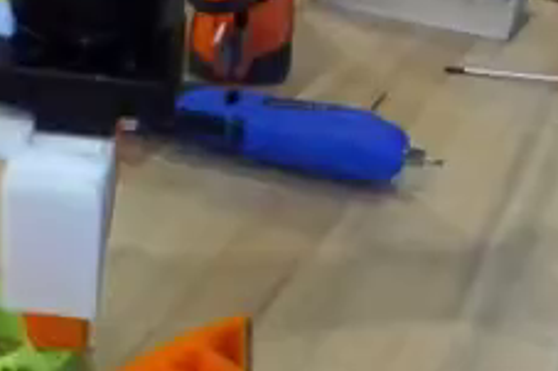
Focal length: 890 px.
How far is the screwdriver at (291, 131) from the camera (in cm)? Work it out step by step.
Physical span ≈ 4.4 cm
Opposite edges: (285, 171), (297, 100)
Apparent span = √((297 − 285)² + (171 − 100)²) = 72 px
Distance = focal length × physical span ÷ apparent span = 890 × 4.4 ÷ 72 = 54.4 cm
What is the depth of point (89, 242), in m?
0.32
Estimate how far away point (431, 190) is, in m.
0.58
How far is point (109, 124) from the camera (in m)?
0.29
